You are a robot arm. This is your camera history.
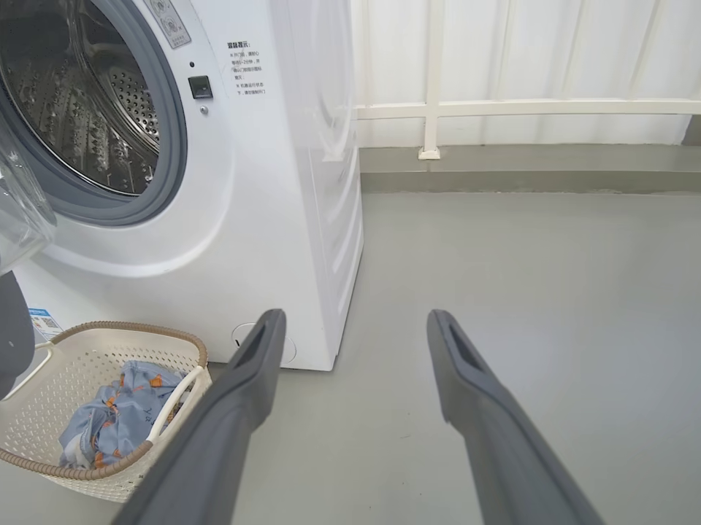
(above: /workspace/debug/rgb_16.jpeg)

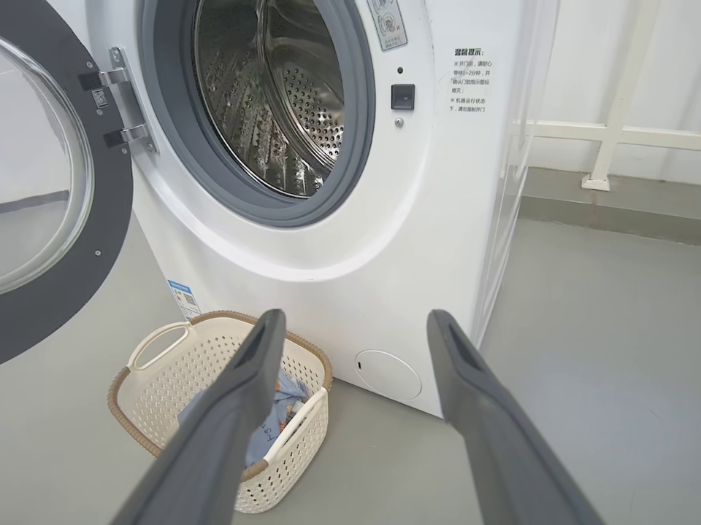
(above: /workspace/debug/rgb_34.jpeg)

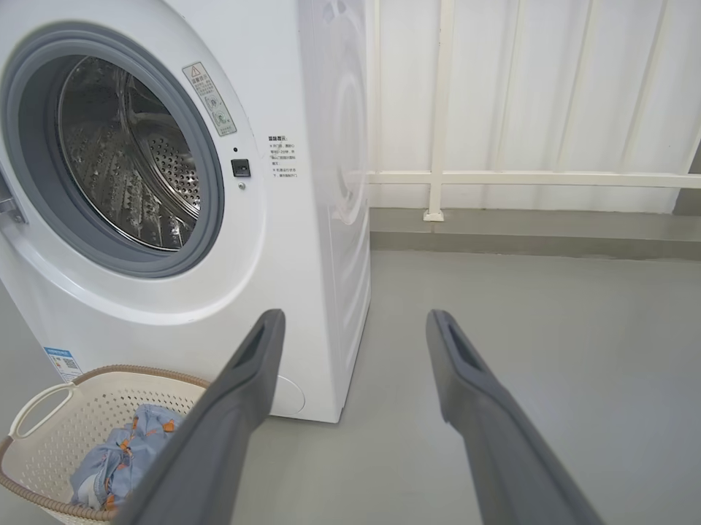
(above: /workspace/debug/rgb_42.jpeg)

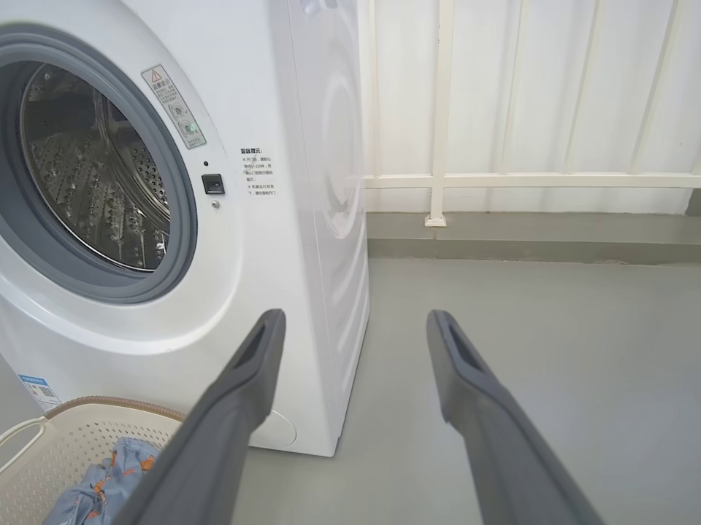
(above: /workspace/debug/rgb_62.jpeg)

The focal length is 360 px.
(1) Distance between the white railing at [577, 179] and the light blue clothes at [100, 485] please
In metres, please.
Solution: roughly 1.298 m
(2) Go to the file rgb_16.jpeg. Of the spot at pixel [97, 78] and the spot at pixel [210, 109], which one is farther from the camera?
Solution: the spot at pixel [97, 78]
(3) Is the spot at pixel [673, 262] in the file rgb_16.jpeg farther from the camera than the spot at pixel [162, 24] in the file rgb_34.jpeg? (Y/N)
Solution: Y
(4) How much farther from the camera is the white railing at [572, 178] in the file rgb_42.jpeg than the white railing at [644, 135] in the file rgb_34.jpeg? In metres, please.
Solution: 0.236 m
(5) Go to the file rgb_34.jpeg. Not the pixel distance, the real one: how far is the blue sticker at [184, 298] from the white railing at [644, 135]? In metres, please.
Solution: roughly 1.143 m
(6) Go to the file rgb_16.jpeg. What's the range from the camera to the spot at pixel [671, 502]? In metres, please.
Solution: roughly 0.408 m
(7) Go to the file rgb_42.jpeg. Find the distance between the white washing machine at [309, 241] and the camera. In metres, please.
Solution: roughly 0.440 m
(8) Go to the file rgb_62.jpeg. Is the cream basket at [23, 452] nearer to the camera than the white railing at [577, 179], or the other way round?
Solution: the cream basket
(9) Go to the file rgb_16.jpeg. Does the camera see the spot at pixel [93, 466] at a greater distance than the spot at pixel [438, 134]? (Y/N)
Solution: N
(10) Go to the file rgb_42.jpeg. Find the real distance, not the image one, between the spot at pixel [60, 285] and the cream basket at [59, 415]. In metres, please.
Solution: roughly 0.201 m
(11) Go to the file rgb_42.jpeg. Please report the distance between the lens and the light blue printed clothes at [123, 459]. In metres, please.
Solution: roughly 0.492 m
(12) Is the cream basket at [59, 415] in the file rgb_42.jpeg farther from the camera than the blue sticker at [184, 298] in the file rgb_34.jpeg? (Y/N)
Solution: N
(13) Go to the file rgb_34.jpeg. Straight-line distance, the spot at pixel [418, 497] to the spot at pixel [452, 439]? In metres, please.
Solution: roughly 0.096 m
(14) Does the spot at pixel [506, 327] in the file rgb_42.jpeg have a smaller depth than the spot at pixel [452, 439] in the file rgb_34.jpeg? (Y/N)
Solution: N
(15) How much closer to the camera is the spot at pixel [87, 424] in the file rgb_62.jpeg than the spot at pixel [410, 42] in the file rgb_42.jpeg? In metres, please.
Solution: 0.537 m
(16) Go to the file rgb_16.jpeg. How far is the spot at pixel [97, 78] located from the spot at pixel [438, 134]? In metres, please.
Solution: roughly 1.006 m
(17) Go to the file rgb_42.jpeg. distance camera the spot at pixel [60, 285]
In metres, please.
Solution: roughly 0.557 m
